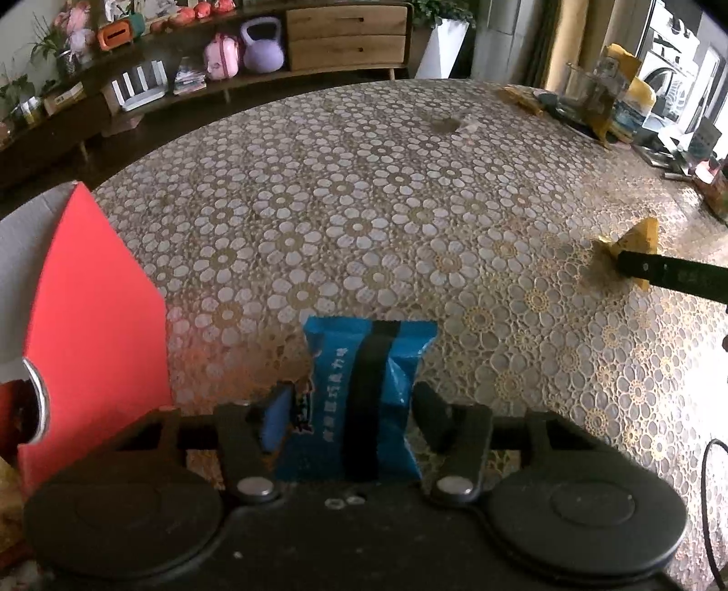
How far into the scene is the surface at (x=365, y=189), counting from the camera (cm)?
26.0 cm.
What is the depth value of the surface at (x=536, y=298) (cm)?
21.0 cm.
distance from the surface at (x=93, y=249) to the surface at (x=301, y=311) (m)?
0.125 m.
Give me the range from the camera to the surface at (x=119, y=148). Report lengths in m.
1.195 m.
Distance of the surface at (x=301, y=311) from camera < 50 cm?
Yes.
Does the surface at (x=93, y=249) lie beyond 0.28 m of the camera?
No.
